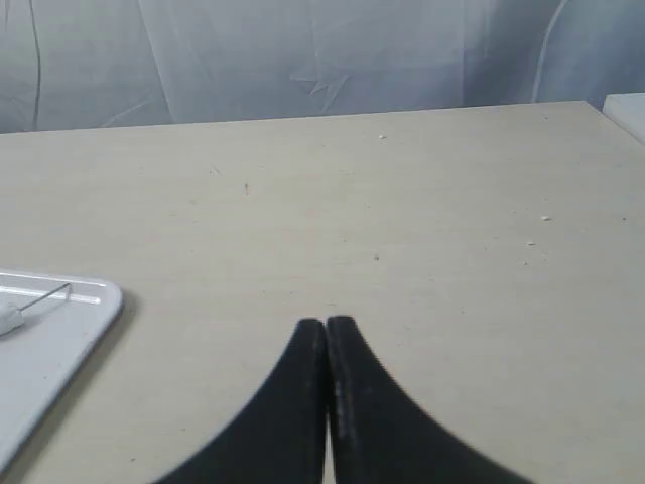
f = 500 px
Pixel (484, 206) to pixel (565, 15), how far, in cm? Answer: 43.1 cm
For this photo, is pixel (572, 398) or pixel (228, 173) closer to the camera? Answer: Pixel (572, 398)
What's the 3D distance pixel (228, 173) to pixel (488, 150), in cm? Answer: 30.2 cm
